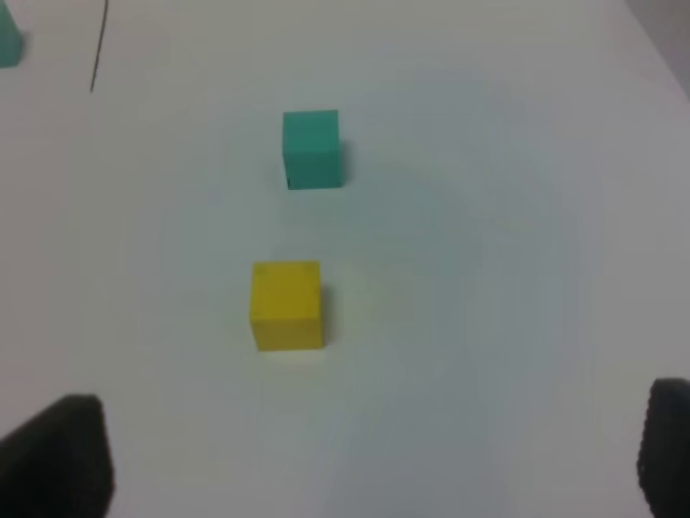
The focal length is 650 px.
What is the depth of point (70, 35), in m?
0.584
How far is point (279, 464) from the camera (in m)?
0.349
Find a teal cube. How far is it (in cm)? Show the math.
Location: (309, 132)
Endpoints: (309, 111), (313, 188)
Size in the image = √((313 - 309)² + (188 - 111)²) = 77 px
True size ≈ 5.3 cm
Depth = focal length · true size / size in the image = 650 · 5.3 / 77 = 44.7 cm
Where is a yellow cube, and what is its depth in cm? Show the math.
Location: (286, 288)
Endpoints: (284, 263), (286, 350)
Size in the image = √((286 - 284)² + (350 - 263)²) = 87 px
True size ≈ 5.2 cm
Depth = focal length · true size / size in the image = 650 · 5.2 / 87 = 38.9 cm
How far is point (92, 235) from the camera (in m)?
0.445
